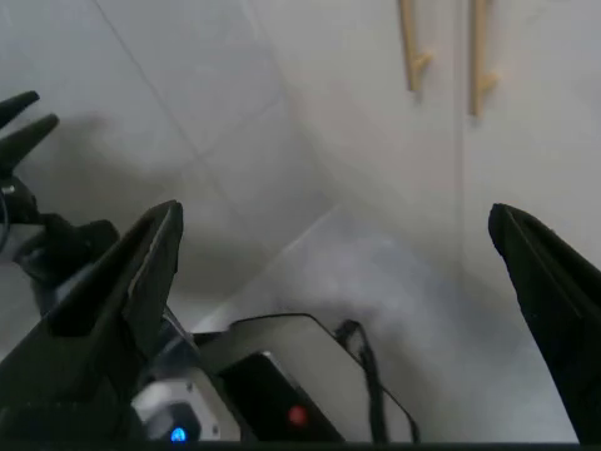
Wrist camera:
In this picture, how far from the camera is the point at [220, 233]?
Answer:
about 93.0cm
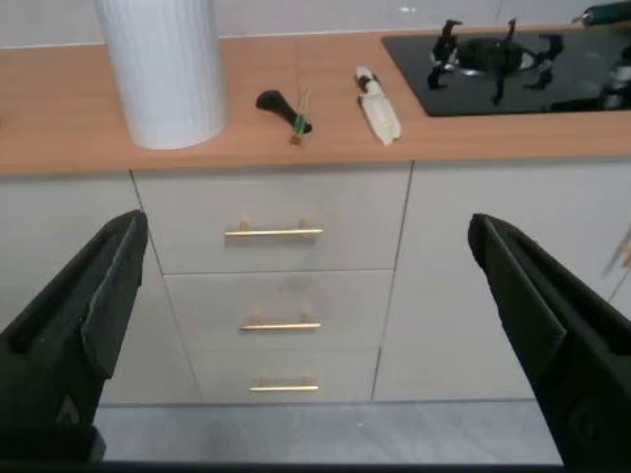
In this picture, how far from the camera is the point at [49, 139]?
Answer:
about 57.8cm
